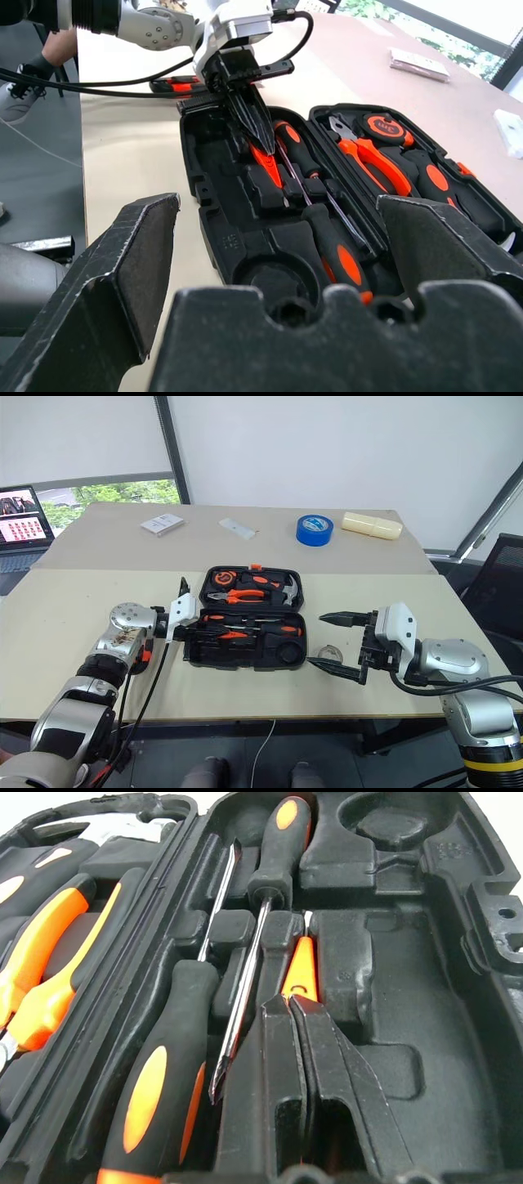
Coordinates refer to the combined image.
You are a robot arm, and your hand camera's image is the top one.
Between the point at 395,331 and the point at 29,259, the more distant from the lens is the point at 29,259.
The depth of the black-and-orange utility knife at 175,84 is 39 centimetres.
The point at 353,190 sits 29 centimetres from the camera.
